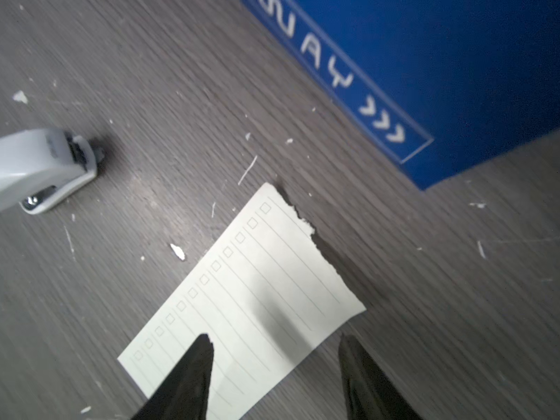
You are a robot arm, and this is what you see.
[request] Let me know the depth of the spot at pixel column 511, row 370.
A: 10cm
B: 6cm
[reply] A
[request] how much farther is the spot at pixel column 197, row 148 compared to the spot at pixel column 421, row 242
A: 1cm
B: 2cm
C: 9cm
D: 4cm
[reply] B
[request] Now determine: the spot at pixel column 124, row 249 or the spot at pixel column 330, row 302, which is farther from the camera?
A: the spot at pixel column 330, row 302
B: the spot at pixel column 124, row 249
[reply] B
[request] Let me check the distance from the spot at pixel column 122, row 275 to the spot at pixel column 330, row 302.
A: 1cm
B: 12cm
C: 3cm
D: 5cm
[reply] B
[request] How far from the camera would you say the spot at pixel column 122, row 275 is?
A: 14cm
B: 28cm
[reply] A
